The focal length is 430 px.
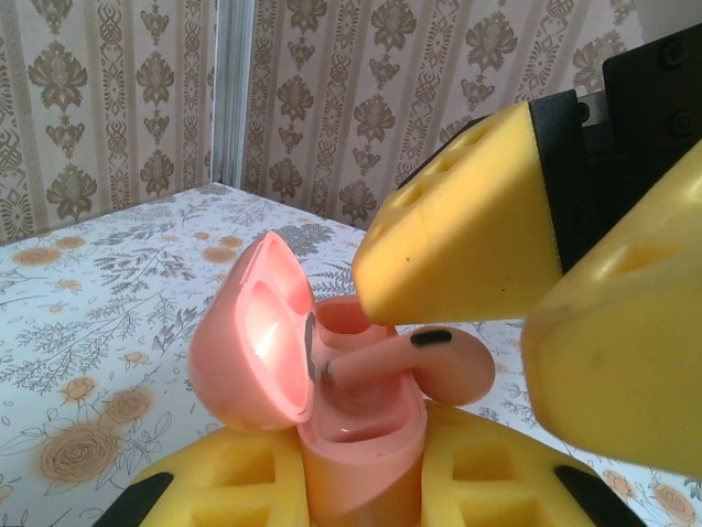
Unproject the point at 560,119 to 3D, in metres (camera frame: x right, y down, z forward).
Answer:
(0.051, -0.035, 0.104)

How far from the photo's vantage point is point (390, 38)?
61.8cm

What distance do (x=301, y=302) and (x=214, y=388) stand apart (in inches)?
1.66

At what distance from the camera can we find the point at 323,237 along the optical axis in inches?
24.36

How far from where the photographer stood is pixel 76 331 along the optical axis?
1.169 feet

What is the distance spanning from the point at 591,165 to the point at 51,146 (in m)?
0.578

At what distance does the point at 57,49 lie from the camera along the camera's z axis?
1.557 ft

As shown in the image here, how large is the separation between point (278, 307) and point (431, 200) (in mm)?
41

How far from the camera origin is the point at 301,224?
646 mm

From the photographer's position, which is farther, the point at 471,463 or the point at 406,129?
the point at 406,129

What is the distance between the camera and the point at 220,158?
0.774m

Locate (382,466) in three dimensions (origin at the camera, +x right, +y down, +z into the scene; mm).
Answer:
(5, 29, 61)

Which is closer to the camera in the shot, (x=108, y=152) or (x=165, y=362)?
(x=165, y=362)

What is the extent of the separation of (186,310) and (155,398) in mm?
113

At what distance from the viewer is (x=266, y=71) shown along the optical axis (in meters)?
0.712

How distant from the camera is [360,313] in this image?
0.351 ft

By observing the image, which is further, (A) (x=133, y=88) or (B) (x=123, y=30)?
(A) (x=133, y=88)
